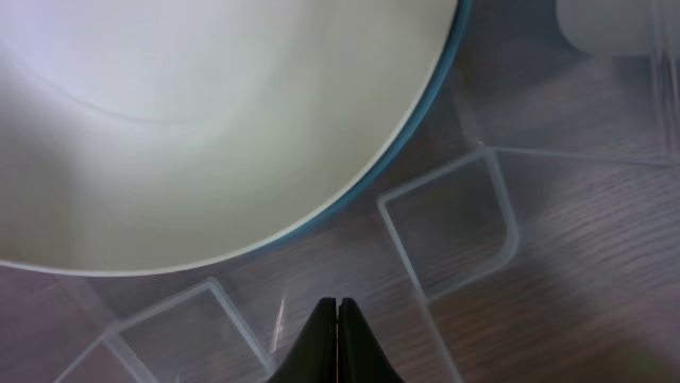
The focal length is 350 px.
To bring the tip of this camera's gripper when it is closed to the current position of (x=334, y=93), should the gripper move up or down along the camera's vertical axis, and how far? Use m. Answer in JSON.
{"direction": "up", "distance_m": 0.071}

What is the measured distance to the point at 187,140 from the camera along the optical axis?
0.140 metres

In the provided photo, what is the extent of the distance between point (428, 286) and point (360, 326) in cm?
15.2

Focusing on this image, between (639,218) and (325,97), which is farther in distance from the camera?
(639,218)

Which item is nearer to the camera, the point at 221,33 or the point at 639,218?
the point at 221,33

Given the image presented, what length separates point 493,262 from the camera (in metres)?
0.217

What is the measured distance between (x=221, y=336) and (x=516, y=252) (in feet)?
0.623

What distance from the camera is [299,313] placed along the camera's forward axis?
21.0 cm

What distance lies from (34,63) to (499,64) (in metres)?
0.209

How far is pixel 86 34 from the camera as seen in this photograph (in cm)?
13.3

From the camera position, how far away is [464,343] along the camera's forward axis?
0.761ft

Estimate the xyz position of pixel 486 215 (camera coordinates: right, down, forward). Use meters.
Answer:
(0.087, 0.014, 0.207)

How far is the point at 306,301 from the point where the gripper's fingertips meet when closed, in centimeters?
11.9

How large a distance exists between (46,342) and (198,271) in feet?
0.316

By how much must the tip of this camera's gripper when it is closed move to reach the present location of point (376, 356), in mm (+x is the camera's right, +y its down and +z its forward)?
(7, -4, -32)

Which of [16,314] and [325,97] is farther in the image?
[16,314]

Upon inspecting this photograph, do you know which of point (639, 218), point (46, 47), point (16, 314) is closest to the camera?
point (46, 47)

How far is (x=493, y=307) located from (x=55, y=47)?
26.6cm

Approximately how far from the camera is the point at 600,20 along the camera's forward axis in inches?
6.99

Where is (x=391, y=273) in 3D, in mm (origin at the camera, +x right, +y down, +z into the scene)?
(30, 49, 210)

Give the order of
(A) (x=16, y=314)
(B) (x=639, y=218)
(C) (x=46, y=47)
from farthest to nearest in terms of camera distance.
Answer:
(B) (x=639, y=218) → (A) (x=16, y=314) → (C) (x=46, y=47)

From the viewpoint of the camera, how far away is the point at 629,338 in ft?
0.820

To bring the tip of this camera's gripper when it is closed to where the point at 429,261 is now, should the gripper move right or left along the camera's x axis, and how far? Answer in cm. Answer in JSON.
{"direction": "right", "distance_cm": 5.5}

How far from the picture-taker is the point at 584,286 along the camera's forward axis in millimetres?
232

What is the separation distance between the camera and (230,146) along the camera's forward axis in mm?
138

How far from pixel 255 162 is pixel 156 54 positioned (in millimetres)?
59

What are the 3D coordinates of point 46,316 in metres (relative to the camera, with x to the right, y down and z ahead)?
(-0.165, 0.069, 0.191)
